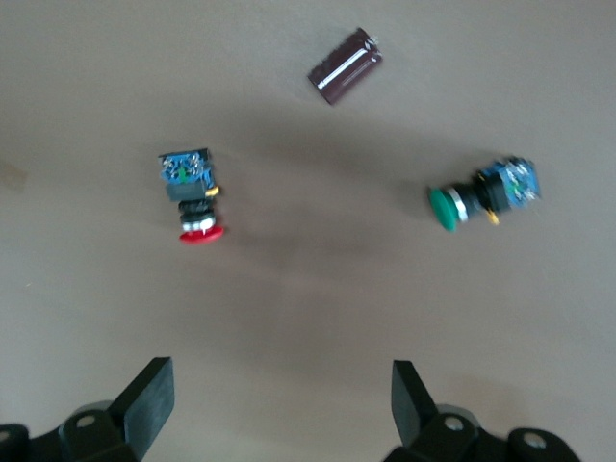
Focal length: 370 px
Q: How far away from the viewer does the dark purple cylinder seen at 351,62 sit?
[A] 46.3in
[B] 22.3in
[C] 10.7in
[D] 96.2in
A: [C] 10.7in
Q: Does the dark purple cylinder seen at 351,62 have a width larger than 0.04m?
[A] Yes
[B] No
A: [B] No
